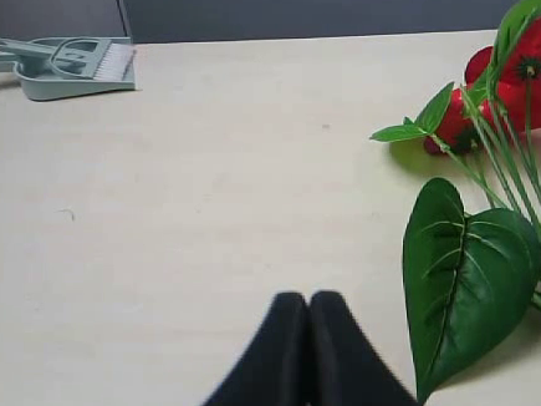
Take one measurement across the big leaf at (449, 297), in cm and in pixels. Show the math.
Physical size ≈ 6.0 cm
Edges: (403, 280), (518, 323)
Size in pixels = sqrt((518 - 403)^2 + (323 - 280)^2) = 123 px
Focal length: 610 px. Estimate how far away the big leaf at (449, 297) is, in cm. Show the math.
Distance from the camera = focal length * physical size / size in pixels = 610 * 6.0 / 123 = 29.8 cm
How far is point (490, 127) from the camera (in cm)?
41.6
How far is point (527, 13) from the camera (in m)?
0.426
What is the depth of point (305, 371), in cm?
9.4
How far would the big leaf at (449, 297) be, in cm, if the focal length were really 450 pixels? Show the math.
Distance from the camera = focal length * physical size / size in pixels = 450 * 6.0 / 123 = 22.0 cm
